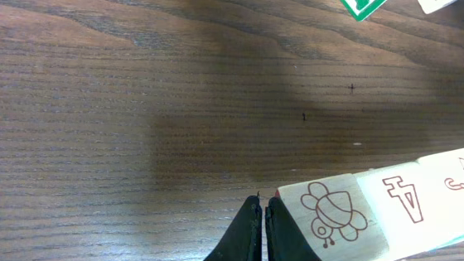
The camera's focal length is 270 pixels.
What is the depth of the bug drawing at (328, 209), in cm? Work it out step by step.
Actual size ≈ 2.2 cm
Edges: (310, 183), (349, 240)
Size in pixels = sqrt((349 - 310)^2 + (240 - 183)^2) = 69 px
Distance from the camera = focal length * actual size / size in pixels = 270 * 2.2 / 69 = 8.6 cm
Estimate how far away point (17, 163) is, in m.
0.122
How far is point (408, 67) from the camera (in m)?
0.183
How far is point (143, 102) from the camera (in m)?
0.139
